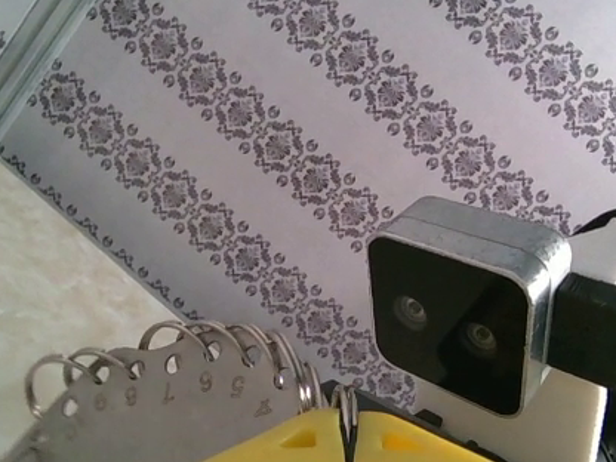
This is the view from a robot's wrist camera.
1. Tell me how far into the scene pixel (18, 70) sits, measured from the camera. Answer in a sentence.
The distance from the camera to pixel (18, 70) comes out to 71.0 centimeters.
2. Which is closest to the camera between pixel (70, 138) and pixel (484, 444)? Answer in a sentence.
Comparing how far pixel (70, 138) and pixel (484, 444) are from the camera, the nearer is pixel (484, 444).
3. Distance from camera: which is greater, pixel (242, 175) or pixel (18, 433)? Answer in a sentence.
In this photo, of pixel (242, 175) and pixel (18, 433), the more distant one is pixel (242, 175).
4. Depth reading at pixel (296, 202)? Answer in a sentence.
The camera depth at pixel (296, 202) is 70.6 centimeters.
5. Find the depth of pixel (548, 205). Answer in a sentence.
The z-distance from the camera to pixel (548, 205) is 65.5 centimeters.
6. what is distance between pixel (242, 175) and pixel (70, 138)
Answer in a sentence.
In the real scene, pixel (242, 175) and pixel (70, 138) are separated by 22.2 centimeters, point to point.
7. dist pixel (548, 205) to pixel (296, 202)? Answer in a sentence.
Taking depth into account, pixel (548, 205) and pixel (296, 202) are 29.5 centimeters apart.
